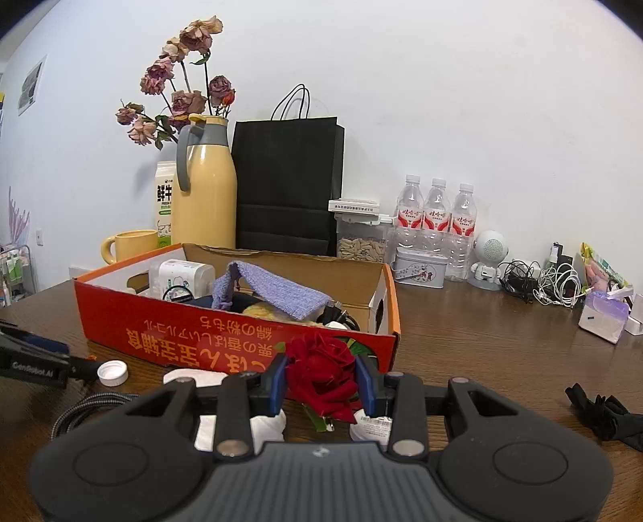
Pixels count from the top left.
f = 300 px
> If I'm looking through this camera, how far away is the white plastic container located at (181,279), in m? Return JSON.
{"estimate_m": 0.334}
> If I'm looking through this camera, how far away is the red rose located at (322,378), in m? Return JSON.
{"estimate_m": 0.131}
> If I'm looking through this camera, how far away is the purple cloth located at (277,295), in m? Return JSON.
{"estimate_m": 0.250}
> If I'm looking through this camera, how far away is the black bag located at (287,185), in m? Return JSON.
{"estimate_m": 0.607}
> If I'm looking through this camera, how far away is the spot at (475,145), in m? Return JSON.
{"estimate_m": 0.585}
> If I'm looking through this camera, how far away is the spot at (559,244), in m? Return JSON.
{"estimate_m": 0.572}
